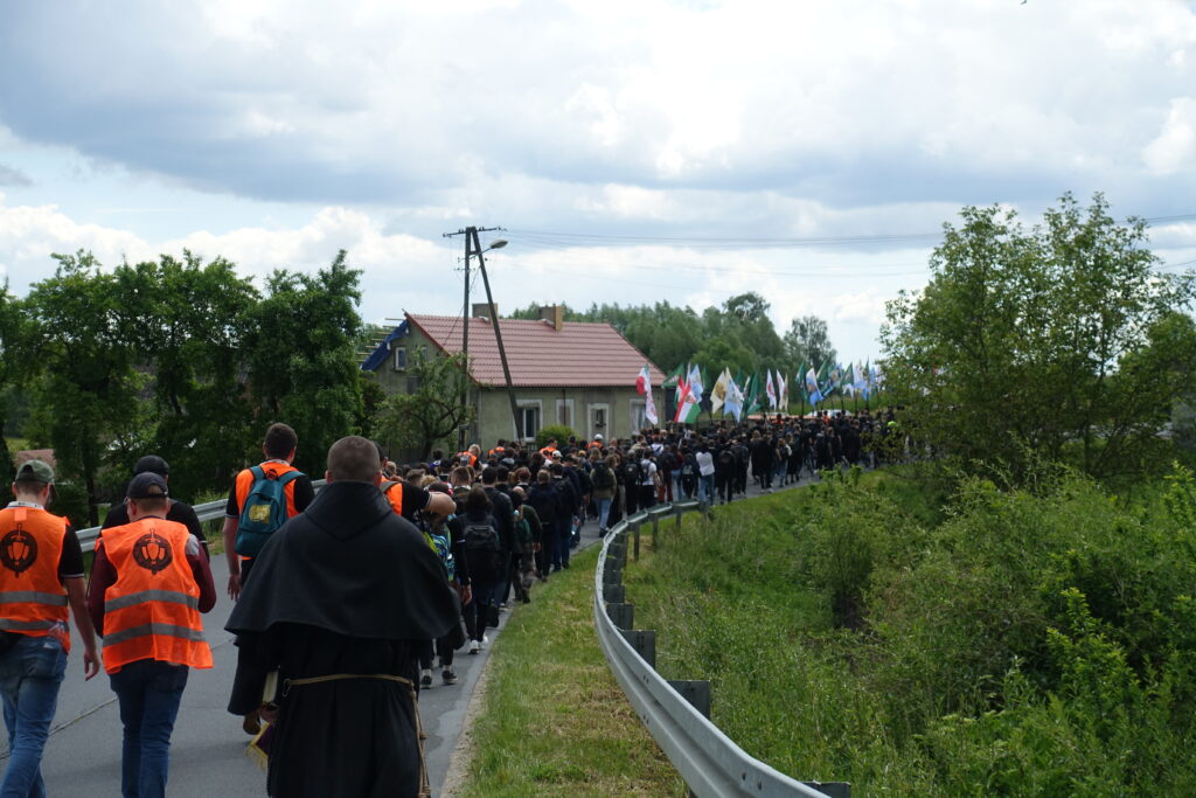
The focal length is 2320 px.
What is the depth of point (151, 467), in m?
11.835
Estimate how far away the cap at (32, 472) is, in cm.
1059.3
